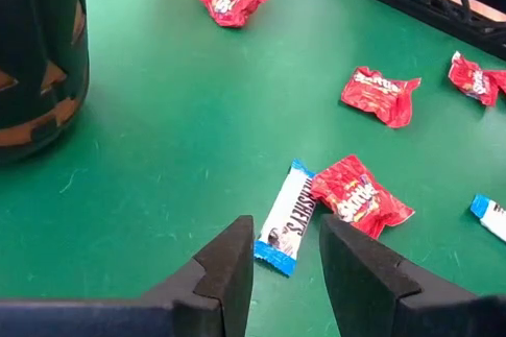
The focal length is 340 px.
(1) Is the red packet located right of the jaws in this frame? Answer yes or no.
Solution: yes
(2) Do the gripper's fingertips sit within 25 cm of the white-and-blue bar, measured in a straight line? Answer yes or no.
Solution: yes
